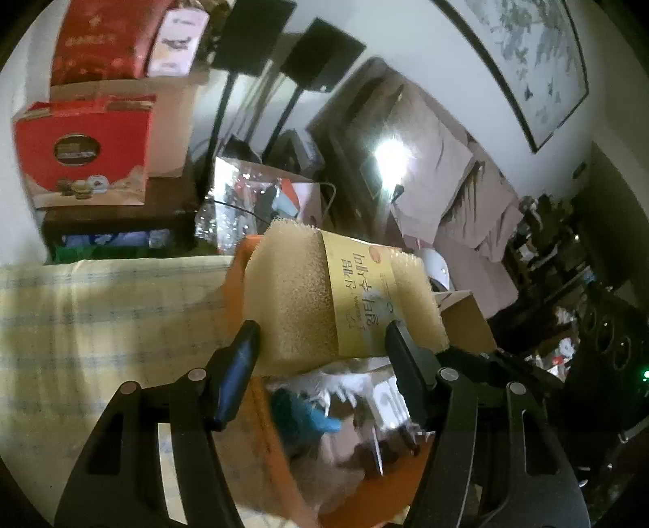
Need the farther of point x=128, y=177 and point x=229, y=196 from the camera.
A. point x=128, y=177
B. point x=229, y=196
B
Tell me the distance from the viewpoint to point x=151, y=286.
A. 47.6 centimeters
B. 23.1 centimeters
B
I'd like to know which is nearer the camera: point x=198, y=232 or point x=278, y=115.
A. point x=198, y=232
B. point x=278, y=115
A
